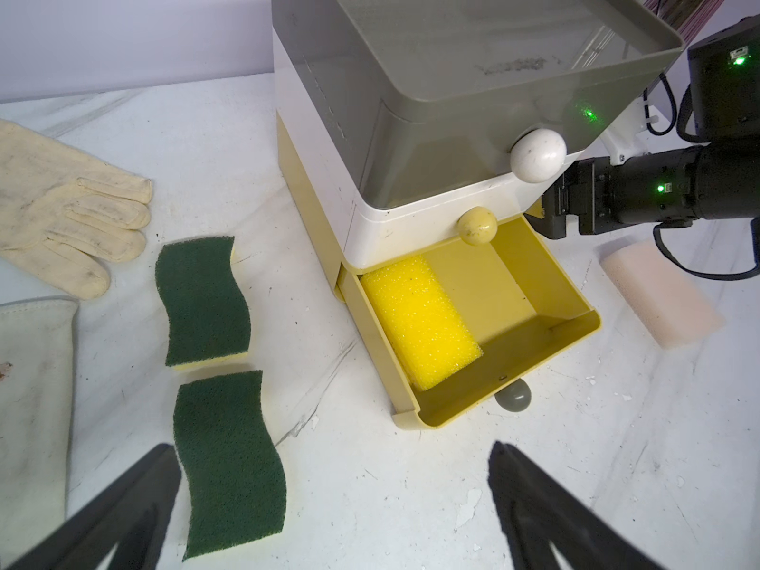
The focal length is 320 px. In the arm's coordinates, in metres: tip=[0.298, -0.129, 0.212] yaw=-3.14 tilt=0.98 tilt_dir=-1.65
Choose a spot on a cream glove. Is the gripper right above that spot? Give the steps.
Cream glove: pixel (17, 196)
Going straight down, the gripper lands at: (310, 466)
Error right in the image ≈ -0.306 m
Error up in the image ≈ 0.224 m
Image right, in the arm's axes = (cos(yaw), sin(yaw)) = (cos(-3.14), sin(-3.14)) = (-1.000, -0.002)
Image up, in the arm's axes = (-sin(yaw), cos(yaw)) = (0.002, -1.000)
Move = error right × image right + error up × image up = -0.306 × (-1.000, -0.002) + 0.224 × (0.002, -1.000) = (0.306, -0.223) m
Goal = tip + move = (0.298, -0.129) + (0.306, -0.223) = (0.604, -0.352) m
Length of the move = √(0.306² + (-0.223)²) = 0.379 m
Lined up (within 0.02 m)? 0.379 ≥ 0.02, so no
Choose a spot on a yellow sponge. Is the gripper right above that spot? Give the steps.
Yellow sponge: pixel (435, 347)
Going straight down, the gripper lands at: (310, 466)
Error right in the image ≈ 0.110 m
Error up in the image ≈ 0.090 m
Image right, in the arm's axes = (cos(yaw), sin(yaw)) = (cos(-3.14), sin(-3.14)) = (-1.000, -0.002)
Image up, in the arm's axes = (-sin(yaw), cos(yaw)) = (0.002, -1.000)
Move = error right × image right + error up × image up = 0.110 × (-1.000, -0.002) + 0.090 × (0.002, -1.000) = (-0.110, -0.090) m
Goal = tip + move = (0.298, -0.129) + (-0.110, -0.090) = (0.188, -0.219) m
Length of the move = √((-0.110)² + (-0.090)²) = 0.142 m
Lined up (within 0.02 m)? 0.142 ≥ 0.02, so no
